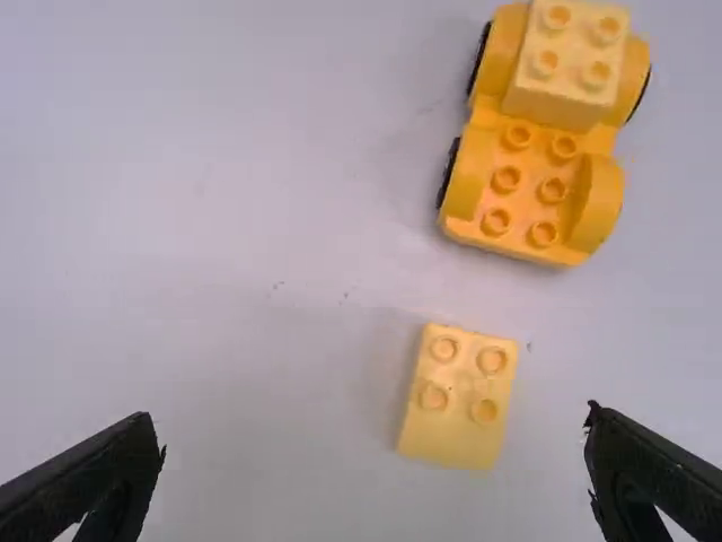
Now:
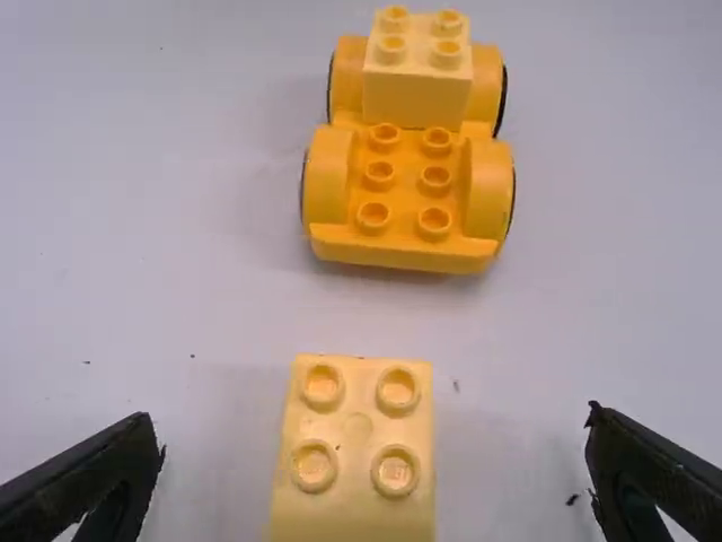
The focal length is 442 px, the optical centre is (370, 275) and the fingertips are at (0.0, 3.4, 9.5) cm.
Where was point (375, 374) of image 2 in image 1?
[481, 346]
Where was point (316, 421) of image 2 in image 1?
[437, 369]
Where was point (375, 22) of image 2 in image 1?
[535, 18]
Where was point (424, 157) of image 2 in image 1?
[549, 162]
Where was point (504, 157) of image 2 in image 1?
[618, 184]
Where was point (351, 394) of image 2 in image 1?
[463, 357]
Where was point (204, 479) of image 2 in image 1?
[352, 381]
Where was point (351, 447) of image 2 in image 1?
[458, 389]
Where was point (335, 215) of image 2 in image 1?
[468, 214]
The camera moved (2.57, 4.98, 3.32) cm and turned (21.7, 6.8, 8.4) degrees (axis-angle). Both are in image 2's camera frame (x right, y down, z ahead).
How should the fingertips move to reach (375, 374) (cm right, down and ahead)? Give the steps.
Match in image 1: (481, 346)
Lens distortion: small
Without the rotation = (481, 346) rotated by (-21.7, -6.8, -8.4) degrees = (461, 517)
Disparity in y = 517 - 374 = 143 px
Pixels from centre = 517 - 275 = 242 px
Depth = (focal length * move down - pixels from centre * move ahead) / disparity = (442 * 4.98 - 242 * 3.32) / 143 = (2201.16 - 803.44) / 143 = 1397.72 / 143 = 9.8 cm
Right of the camera = (x - centre x) * depth / focal length = (375 - 370) * 9.8 / 442 = 0.1 cm
Down from the camera = (y - centre y) * depth / focal length = (374 - 275) * 9.8 / 442 = 2.2 cm
From the fingertips = (right, down, depth) - fingertips = (0.1, 2.2, 9.8) - (0.0, 3.4, 9.5) = (0.1, -1.2, 0.3) cm
Between the fingers? maybe
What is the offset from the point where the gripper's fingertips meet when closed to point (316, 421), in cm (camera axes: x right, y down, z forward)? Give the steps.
Match in image 1: (437, 369)
Lens distortion: small
Without the rotation = (437, 369) rotated by (-21.7, -6.8, -8.4) degrees = (419, 557)
Disparity in y = 557 - 421 = 136 px
Pixels from centre = 557 - 275 = 282 px
Depth = (focal length * move down - pixels from centre * move ahead) / disparity = (442 * 4.98 - 282 * 3.32) / 136 = (2201.16 - 936.24) / 136 = 1264.92 / 136 = 9.3 cm
Right of the camera = (x - centre x) * depth / focal length = (316 - 370) * 9.3 / 442 = -1.1 cm
Down from the camera = (y - centre y) * depth / focal length = (421 - 275) * 9.3 / 442 = 3.1 cm
From the fingertips = (right, down, depth) - fingertips = (-1.1, 3.1, 9.3) - (0.0, 3.4, 9.5) = (-1.1, -0.3, -0.2) cm
Between the fingers? yes
